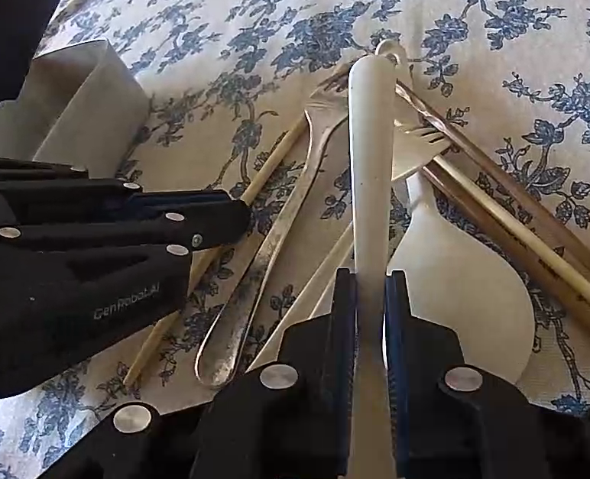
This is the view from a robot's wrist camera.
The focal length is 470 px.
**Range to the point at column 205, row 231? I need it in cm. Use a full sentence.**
Looking through the camera, the point at column 205, row 231 is about 18.0 cm away.

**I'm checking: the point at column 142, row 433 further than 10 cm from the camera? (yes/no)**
No

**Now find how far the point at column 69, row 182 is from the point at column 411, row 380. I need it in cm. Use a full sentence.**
The distance of the point at column 411, row 380 from the point at column 69, row 182 is about 14.5 cm.

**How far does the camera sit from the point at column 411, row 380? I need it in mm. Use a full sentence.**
Along the camera's viewing axis, the point at column 411, row 380 is 84 mm out.

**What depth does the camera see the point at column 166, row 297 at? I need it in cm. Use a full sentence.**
Along the camera's viewing axis, the point at column 166, row 297 is 13.2 cm out.

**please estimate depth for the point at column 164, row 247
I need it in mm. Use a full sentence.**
The distance from the camera to the point at column 164, row 247 is 141 mm.

